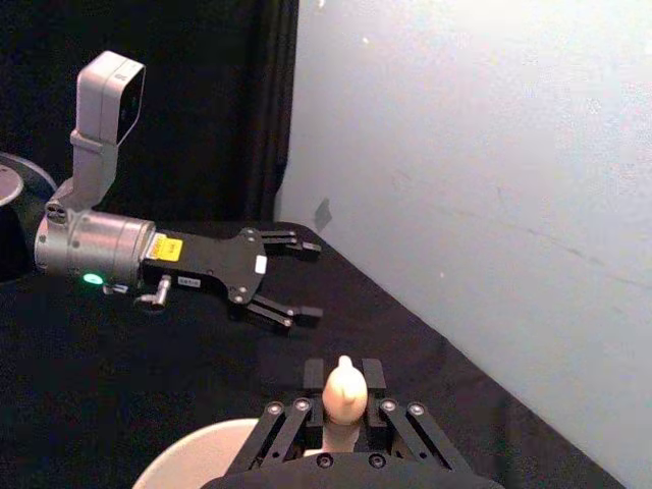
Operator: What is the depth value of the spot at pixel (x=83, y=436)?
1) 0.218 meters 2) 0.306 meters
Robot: 2) 0.306 meters
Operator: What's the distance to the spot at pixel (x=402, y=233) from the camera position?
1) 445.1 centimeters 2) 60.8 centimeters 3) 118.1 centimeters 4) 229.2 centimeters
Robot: 2) 60.8 centimeters
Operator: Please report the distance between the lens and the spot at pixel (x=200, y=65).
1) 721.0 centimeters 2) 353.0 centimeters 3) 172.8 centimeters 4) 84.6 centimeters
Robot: 4) 84.6 centimeters
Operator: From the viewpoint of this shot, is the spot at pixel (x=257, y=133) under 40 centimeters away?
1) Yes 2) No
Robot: 2) No
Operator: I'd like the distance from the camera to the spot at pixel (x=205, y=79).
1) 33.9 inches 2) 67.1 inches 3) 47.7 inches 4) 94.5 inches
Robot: 1) 33.9 inches
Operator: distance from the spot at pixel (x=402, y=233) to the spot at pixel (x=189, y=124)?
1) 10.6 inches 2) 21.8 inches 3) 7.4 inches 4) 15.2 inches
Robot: 2) 21.8 inches
